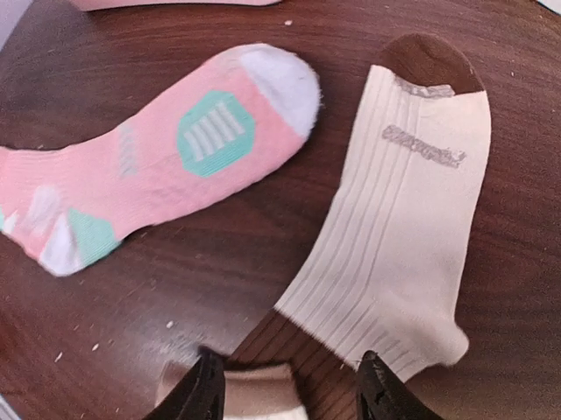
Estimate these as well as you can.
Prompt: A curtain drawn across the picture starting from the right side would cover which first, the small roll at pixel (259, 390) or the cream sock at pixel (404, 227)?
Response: the cream sock

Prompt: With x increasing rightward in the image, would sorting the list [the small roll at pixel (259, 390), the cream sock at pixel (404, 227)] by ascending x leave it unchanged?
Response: yes

